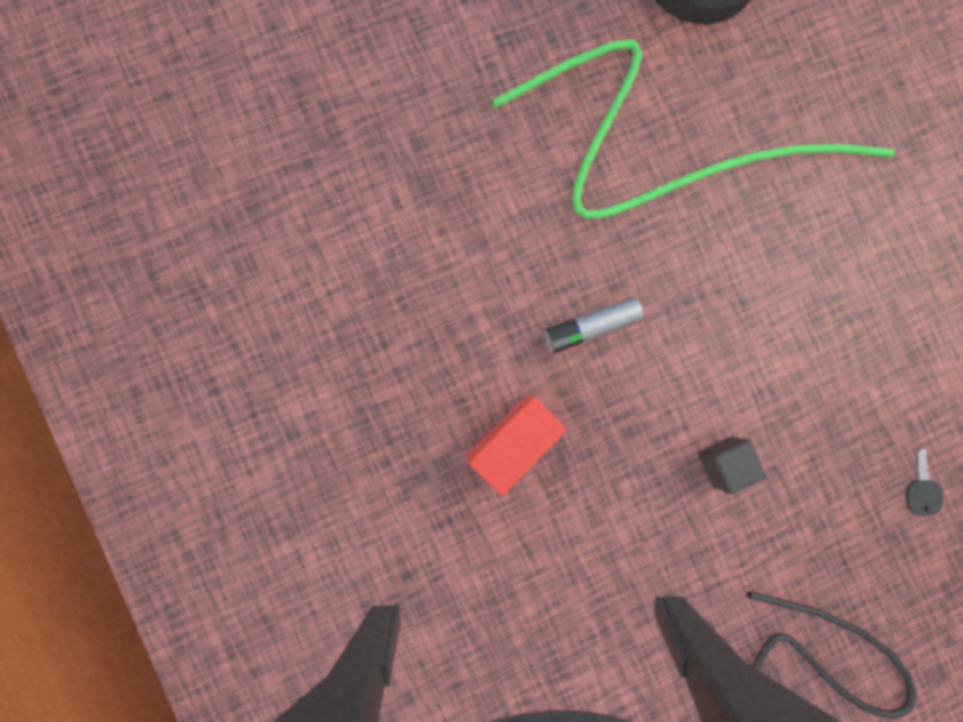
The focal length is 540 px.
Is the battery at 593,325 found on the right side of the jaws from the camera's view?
yes
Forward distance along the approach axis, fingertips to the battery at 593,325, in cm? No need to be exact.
To be level with the battery at 593,325, the gripper must still advance 22cm.
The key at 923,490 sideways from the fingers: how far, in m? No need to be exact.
Relative to the jaws, the side-to-side position of the key at 923,490 is 0.30m to the right.
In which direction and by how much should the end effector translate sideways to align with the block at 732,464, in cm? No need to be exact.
The sideways correction needed to align the end effector with the block at 732,464 is 15cm to the right.
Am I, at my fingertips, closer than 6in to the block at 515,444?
no
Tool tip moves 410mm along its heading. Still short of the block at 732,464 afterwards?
no
